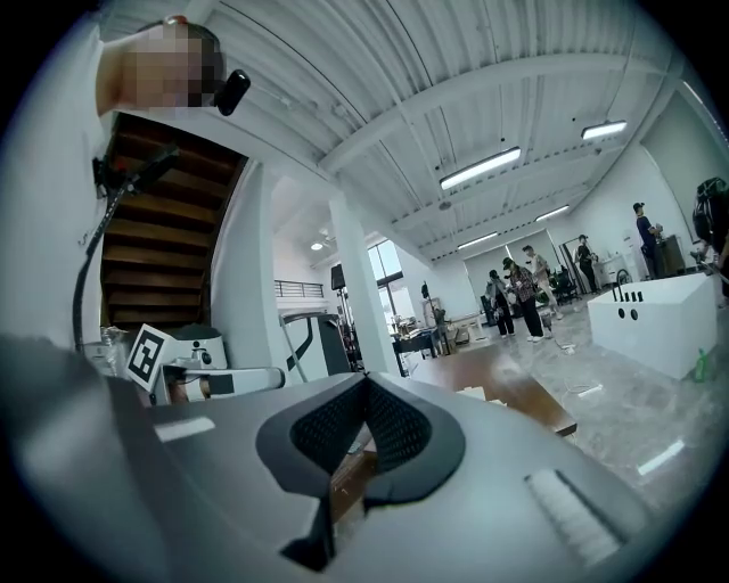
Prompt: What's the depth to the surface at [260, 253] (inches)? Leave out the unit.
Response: 40.1

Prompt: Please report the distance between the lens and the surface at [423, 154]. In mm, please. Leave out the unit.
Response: 1554

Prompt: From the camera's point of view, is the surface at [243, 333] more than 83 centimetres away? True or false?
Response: True

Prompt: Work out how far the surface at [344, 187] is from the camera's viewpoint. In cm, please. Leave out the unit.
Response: 187.5

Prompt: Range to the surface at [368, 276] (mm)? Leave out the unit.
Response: 1644

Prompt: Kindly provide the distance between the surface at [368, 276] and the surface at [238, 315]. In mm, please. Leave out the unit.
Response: 1198

